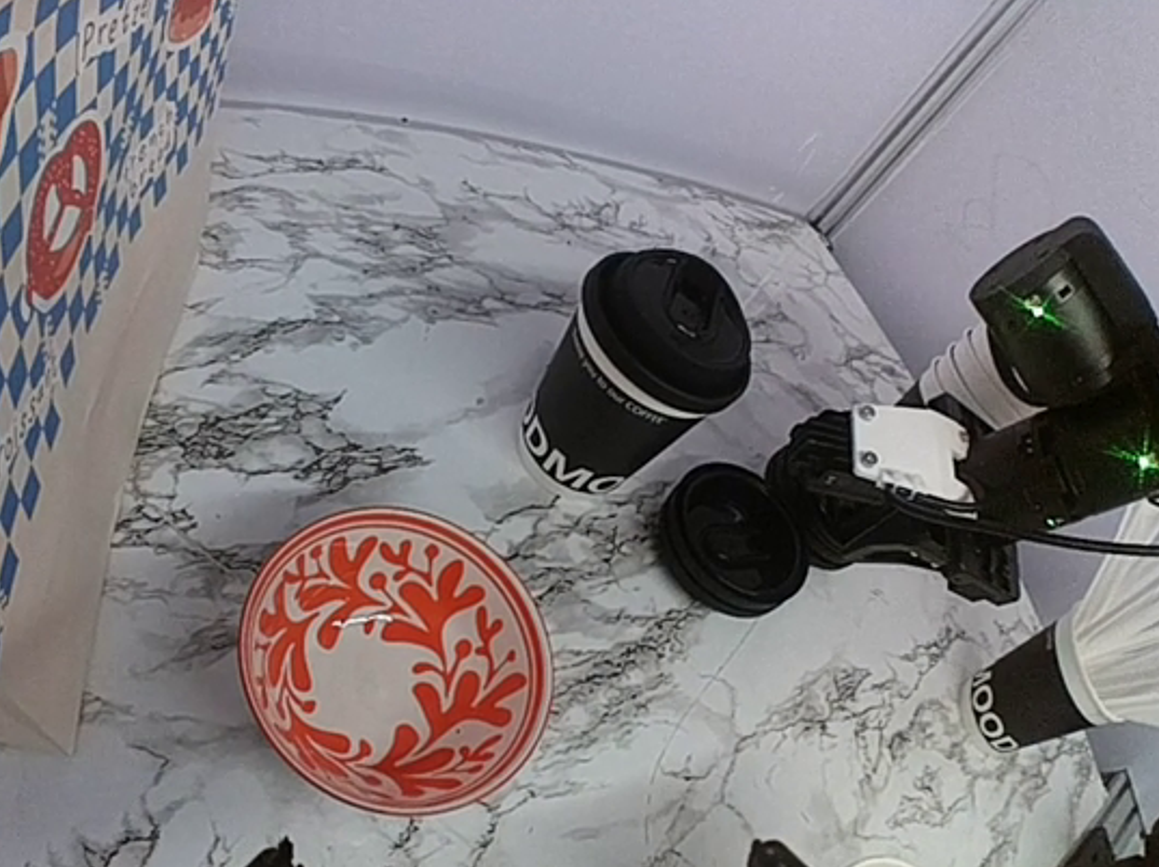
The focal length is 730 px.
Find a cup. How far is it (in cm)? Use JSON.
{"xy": [655, 354], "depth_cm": 29.7}
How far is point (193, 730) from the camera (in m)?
0.256
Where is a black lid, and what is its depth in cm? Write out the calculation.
Pixel: (663, 311)
Edge pixels: (616, 254), (732, 399)
Size in the image = sqrt((732 - 616)^2 + (399 - 254)^2) = 186 px
Physical size ≈ 8.4 cm
Distance = focal length * physical size / size in the image = 730 * 8.4 / 186 = 33.0 cm
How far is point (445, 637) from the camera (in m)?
0.298
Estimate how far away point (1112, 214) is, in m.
0.510
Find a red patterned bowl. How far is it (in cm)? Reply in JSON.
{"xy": [396, 656], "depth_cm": 29.3}
